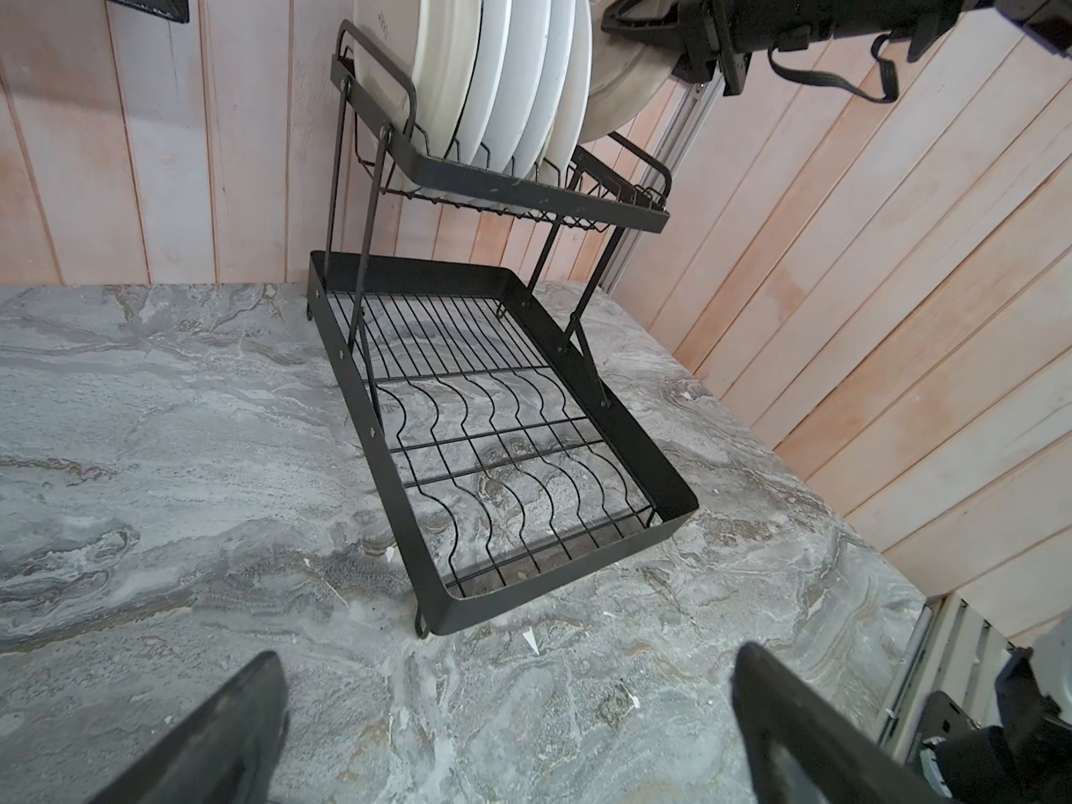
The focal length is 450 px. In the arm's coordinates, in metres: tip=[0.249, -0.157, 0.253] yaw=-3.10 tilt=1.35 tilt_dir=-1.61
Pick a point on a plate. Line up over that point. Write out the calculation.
Plate: pixel (505, 121)
Going straight down, the gripper lands: below the image
Error right in the image ≈ -0.011 m
Error up in the image ≈ 0.300 m
Image right, in the arm's axes = (cos(yaw), sin(yaw)) = (cos(-3.10), sin(-3.10)) = (-0.999, -0.042)
Image up, in the arm's axes = (-sin(yaw), cos(yaw)) = (0.042, -0.999)
Move = error right × image right + error up × image up = -0.011 × (-0.999, -0.042) + 0.300 × (0.042, -0.999) = (0.024, -0.299) m
New position = tip + move = (0.249, -0.157) + (0.024, -0.299) = (0.273, -0.456) m
Length of the move = √(0.024² + (-0.299)²) = 0.300 m
Lined up to begin with (within 0.02 m)? 0.300 ≥ 0.02, so no
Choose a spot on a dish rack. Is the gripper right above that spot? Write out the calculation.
Dish rack: pixel (528, 484)
Going straight down, the gripper lands: below the image
Error right in the image ≈ 0.108 m
Error up in the image ≈ 0.281 m
Image right, in the arm's axes = (cos(yaw), sin(yaw)) = (cos(-3.10), sin(-3.10)) = (-0.999, -0.042)
Image up, in the arm's axes = (-sin(yaw), cos(yaw)) = (0.042, -0.999)
Move = error right × image right + error up × image up = 0.108 × (-0.999, -0.042) + 0.281 × (0.042, -0.999) = (-0.096, -0.285) m
New position = tip + move = (0.249, -0.157) + (-0.096, -0.285) = (0.153, -0.442) m
Length of the move = √((-0.096)² + (-0.285)²) = 0.301 m
Lined up (within 0.02 m)? 0.301 ≥ 0.02, so no
